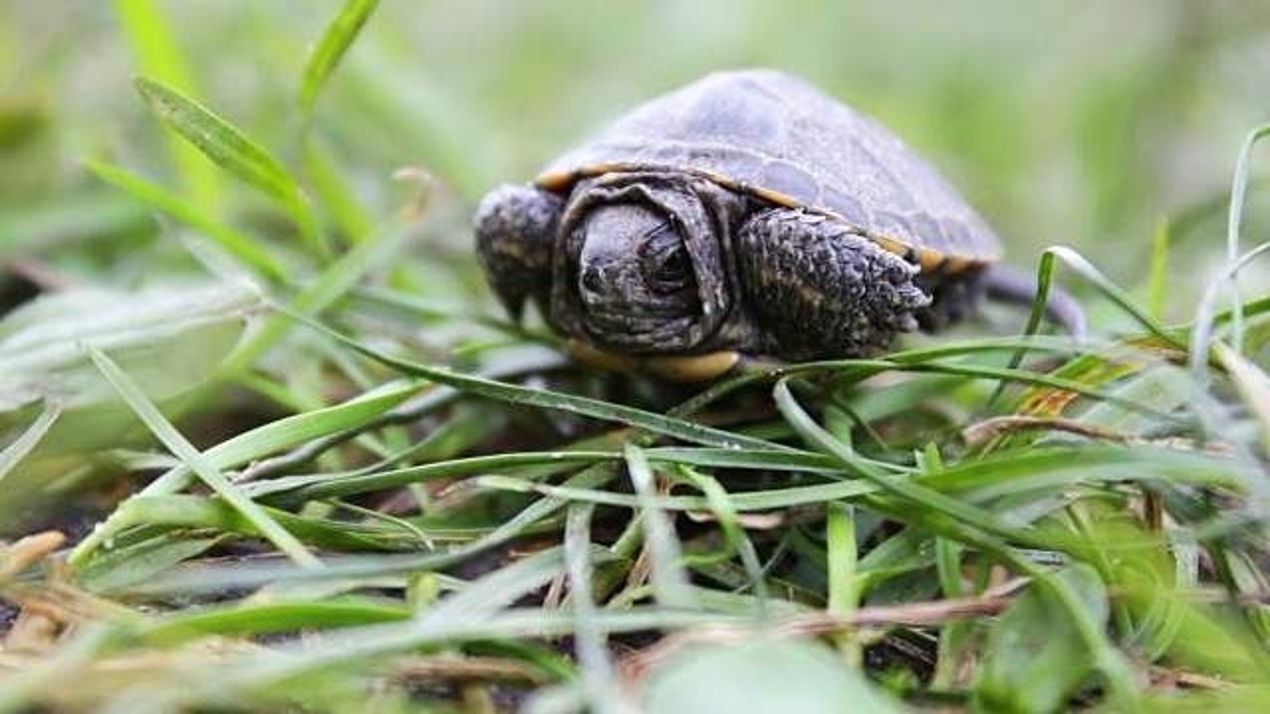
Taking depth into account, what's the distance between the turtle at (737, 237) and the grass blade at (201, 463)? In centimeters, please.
3.6
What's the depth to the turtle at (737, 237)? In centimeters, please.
9.4
